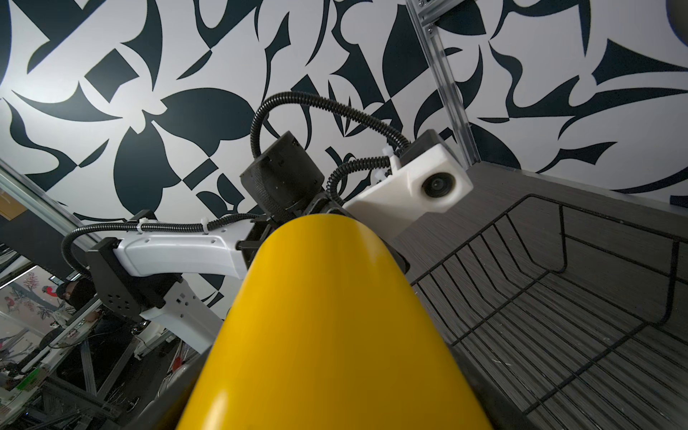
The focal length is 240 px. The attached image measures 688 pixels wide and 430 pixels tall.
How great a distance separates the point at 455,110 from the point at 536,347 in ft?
1.94

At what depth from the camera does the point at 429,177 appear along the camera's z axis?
15.7 cm

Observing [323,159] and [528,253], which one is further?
[323,159]

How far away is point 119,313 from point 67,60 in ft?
1.81

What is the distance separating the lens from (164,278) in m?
0.38

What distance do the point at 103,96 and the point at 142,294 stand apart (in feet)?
1.62

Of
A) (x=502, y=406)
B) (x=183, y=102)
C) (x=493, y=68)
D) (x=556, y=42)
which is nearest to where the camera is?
(x=502, y=406)

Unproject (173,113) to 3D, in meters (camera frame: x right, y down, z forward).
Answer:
(-0.385, -0.241, 0.599)

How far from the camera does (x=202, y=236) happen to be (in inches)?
11.35

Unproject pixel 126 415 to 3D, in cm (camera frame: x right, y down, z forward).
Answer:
(-197.2, 182.4, 234.5)

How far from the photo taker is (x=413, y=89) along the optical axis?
0.68 m

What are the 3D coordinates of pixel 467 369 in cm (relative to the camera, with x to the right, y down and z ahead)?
(4.6, 4.7, 7.9)

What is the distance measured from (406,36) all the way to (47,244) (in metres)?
1.10

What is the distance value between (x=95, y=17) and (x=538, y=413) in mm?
841

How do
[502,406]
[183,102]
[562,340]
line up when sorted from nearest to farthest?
1. [502,406]
2. [562,340]
3. [183,102]

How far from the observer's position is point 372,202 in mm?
184

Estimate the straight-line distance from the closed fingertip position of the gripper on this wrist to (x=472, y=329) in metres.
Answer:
0.41

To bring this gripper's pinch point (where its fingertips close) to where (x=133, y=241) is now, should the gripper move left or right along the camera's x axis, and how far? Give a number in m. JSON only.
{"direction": "left", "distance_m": 0.260}

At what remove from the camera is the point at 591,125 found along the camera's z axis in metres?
0.43

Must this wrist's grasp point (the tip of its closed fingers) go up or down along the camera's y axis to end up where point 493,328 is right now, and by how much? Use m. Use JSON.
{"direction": "down", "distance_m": 0.118}

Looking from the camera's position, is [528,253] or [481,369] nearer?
[481,369]

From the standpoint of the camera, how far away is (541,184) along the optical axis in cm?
53.2

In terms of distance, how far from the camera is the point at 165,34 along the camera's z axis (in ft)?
1.79

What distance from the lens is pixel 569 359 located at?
31.2 cm

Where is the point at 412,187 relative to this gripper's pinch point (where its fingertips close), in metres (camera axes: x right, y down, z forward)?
(0.057, -0.069, 0.065)

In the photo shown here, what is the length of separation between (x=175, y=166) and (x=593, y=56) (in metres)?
0.87
